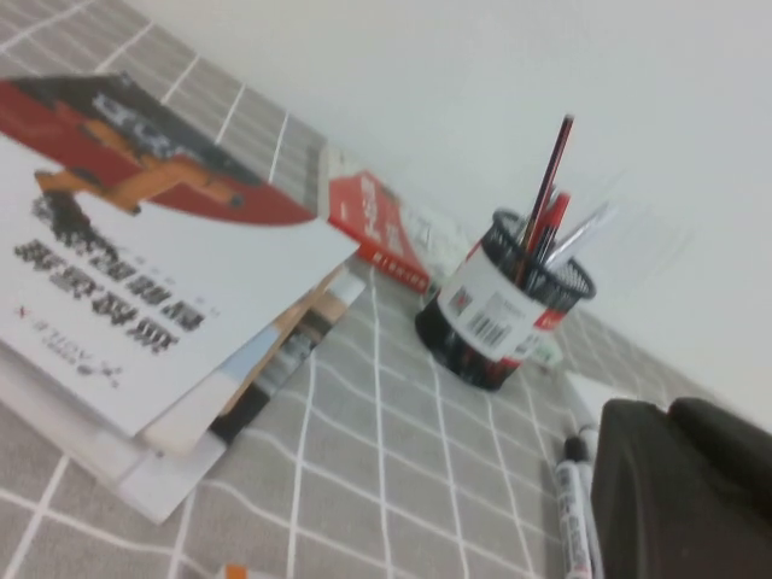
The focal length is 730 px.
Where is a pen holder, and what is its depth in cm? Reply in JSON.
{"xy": [484, 325], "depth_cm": 48.9}
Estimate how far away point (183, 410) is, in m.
0.294
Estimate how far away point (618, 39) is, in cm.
69.9
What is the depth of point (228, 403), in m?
0.319
